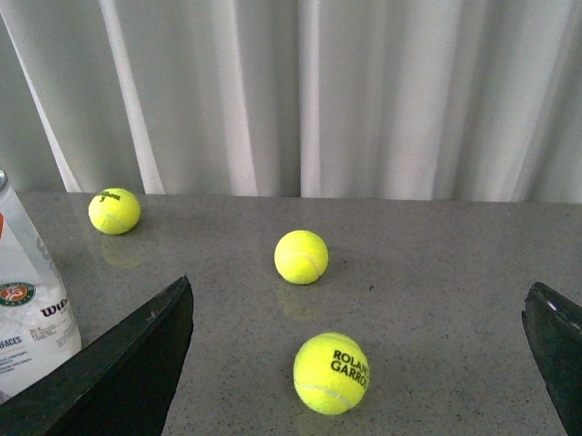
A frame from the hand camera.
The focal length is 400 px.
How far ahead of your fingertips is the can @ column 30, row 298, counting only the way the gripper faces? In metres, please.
0.168 meters.
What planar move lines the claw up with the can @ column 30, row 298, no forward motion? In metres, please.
0.250 meters left / 0.165 meters down.
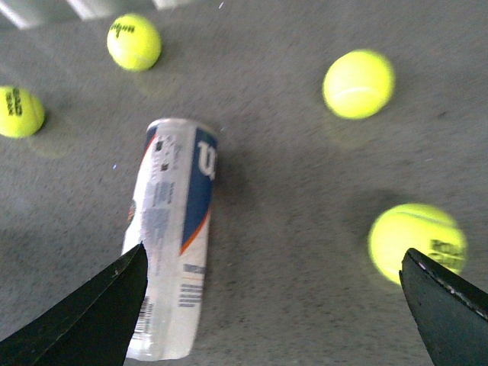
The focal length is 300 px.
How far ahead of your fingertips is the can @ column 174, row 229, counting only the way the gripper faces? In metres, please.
0.132 meters.
